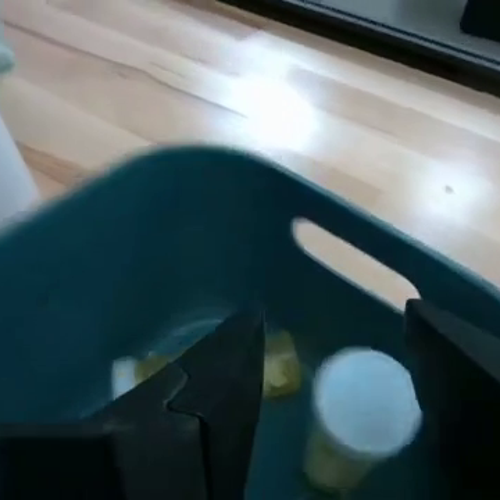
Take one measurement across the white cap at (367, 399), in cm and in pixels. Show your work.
Physical size ≈ 2.8 cm
Opposite edges: (367, 349), (367, 459)
Apparent size = 459 - 349 = 110 px
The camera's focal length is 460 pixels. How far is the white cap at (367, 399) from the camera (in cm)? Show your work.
Distance = focal length × physical size / apparent size = 460 × 2.8 / 110 = 11.7 cm
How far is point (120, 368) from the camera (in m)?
0.16
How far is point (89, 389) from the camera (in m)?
0.16
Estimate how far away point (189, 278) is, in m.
0.17
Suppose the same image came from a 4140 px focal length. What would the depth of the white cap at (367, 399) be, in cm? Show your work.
Distance = focal length × physical size / apparent size = 4140 × 2.8 / 110 = 105.4 cm
